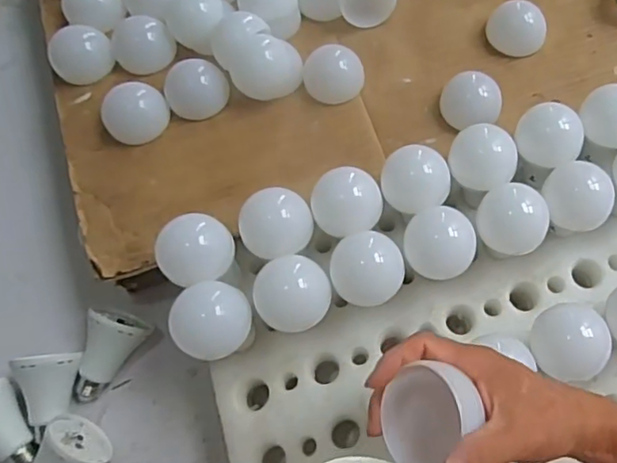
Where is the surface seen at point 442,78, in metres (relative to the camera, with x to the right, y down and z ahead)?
(0.151, -0.170, 0.626)

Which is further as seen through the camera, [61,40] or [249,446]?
[61,40]

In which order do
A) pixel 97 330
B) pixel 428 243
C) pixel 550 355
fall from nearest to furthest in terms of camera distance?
pixel 550 355
pixel 428 243
pixel 97 330

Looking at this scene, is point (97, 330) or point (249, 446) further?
point (97, 330)

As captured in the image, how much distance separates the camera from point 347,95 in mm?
634

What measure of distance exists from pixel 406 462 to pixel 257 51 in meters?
0.439

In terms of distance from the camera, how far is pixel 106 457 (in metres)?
0.615

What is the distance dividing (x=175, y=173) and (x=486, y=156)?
0.322 meters

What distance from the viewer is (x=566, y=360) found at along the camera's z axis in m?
0.442

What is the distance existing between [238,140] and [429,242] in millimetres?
252

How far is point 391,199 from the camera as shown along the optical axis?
1.761ft

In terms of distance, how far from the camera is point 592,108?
1.745ft

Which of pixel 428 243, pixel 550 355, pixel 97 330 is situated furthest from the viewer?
pixel 97 330

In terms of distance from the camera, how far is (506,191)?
0.510 meters

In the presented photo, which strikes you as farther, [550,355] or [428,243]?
[428,243]

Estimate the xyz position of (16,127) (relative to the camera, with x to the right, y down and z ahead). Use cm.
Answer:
(-35.8, -13.2, 80.5)

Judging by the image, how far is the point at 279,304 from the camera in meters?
0.501

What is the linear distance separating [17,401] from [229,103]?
36.6cm

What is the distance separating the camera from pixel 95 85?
69.0cm

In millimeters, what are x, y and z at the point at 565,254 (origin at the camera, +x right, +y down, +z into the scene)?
(261, 24, 551)

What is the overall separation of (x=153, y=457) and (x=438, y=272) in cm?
35.0

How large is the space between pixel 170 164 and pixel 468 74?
32.9 cm

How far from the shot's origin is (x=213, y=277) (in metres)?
0.535
